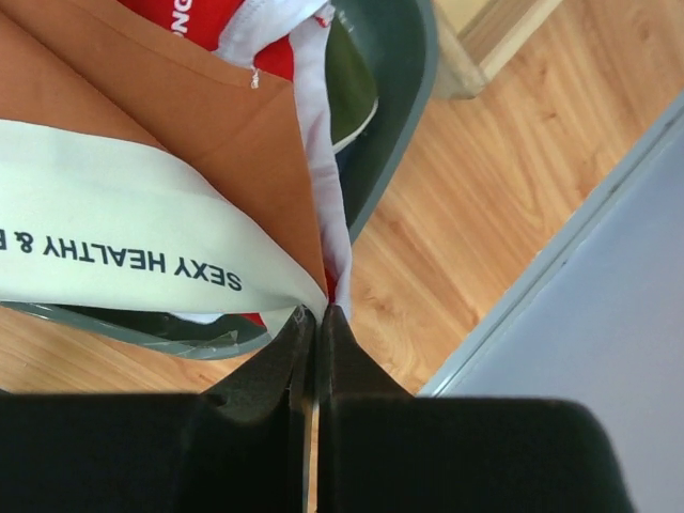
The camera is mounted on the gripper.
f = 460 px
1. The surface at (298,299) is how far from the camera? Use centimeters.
14.2 cm, roughly.
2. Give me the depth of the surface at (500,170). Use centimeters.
It's roughly 39.8 cm from the lens.
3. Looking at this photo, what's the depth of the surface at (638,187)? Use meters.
About 0.526 m from the camera.
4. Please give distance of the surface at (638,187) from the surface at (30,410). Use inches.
Looks like 24.4 in.
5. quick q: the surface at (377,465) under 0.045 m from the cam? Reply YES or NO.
YES
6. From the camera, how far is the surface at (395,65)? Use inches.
Maybe 11.1 in.
